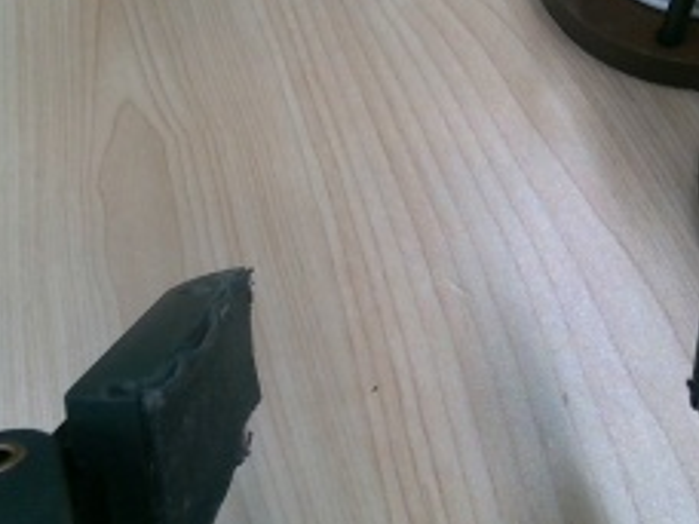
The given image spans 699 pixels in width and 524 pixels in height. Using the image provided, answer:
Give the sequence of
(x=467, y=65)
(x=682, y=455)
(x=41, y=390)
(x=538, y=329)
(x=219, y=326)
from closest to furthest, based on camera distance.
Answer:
(x=219, y=326)
(x=682, y=455)
(x=538, y=329)
(x=41, y=390)
(x=467, y=65)

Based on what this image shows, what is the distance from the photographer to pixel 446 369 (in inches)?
6.54

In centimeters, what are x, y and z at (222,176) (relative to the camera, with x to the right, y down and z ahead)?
(-3.8, -2.6, 20.8)

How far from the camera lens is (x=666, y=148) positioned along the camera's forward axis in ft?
0.599

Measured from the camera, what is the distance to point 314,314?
0.181 m

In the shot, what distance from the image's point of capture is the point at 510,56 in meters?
0.208

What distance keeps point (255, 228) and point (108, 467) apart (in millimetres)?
131

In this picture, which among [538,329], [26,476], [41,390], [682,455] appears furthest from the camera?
[41,390]

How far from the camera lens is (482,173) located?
0.190 m

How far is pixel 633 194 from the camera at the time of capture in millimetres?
178

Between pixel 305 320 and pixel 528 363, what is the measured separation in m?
0.060

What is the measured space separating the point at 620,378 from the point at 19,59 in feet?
0.745

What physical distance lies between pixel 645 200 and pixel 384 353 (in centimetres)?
8.3

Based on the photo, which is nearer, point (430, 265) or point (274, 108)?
point (430, 265)

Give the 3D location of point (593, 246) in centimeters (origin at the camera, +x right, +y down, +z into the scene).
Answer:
(6.6, -0.4, 17.3)

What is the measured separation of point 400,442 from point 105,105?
0.150 meters

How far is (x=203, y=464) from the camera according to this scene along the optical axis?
0.267ft

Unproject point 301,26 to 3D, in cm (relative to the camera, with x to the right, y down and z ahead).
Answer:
(-1.5, -8.0, 23.1)

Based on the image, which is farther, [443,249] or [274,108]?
[274,108]

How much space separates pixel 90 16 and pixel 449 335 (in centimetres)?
18.0

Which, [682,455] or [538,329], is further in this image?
[538,329]

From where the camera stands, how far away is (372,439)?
162mm

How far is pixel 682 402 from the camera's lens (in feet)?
0.493
